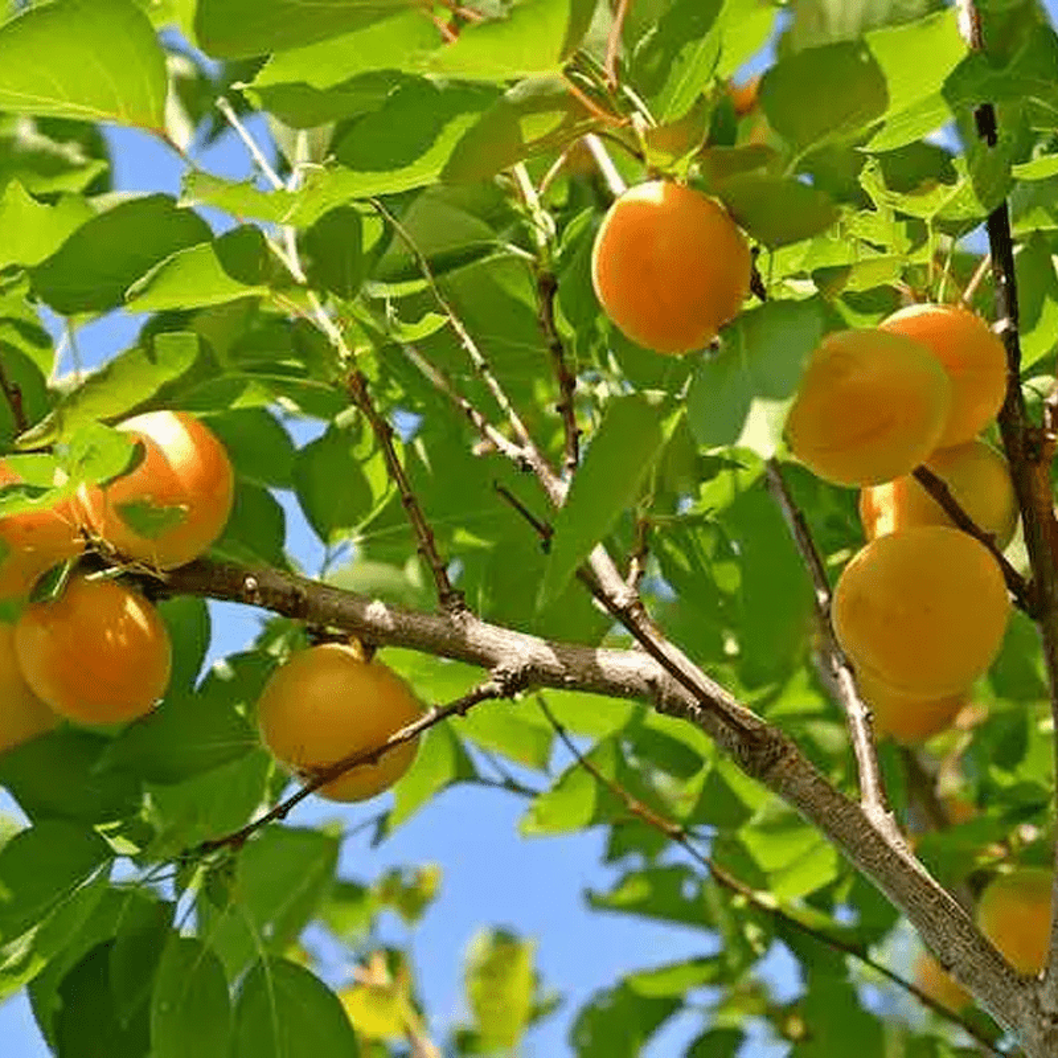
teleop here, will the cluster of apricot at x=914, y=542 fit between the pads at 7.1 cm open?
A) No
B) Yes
B) Yes
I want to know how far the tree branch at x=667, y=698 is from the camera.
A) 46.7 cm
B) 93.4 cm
B) 93.4 cm
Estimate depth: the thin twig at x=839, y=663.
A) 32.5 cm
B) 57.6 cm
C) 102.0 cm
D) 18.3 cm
C) 102.0 cm
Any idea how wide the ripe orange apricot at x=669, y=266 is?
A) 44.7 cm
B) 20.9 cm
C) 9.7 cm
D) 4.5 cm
D) 4.5 cm
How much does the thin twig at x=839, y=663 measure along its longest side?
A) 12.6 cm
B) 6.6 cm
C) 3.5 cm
A) 12.6 cm
